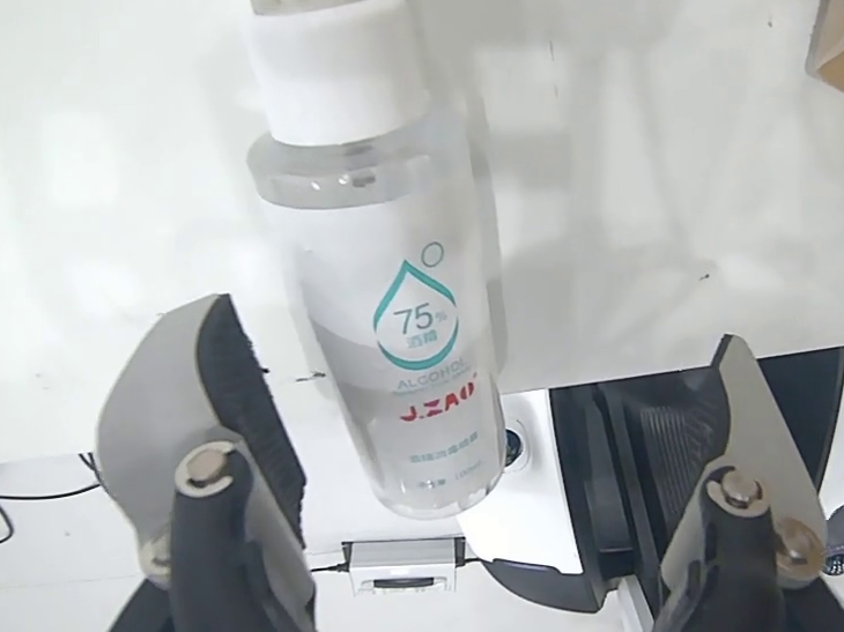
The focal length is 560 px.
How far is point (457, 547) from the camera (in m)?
1.29
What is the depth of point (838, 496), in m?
0.69
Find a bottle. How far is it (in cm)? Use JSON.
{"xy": [360, 166], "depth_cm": 8.7}
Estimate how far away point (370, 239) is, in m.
0.09
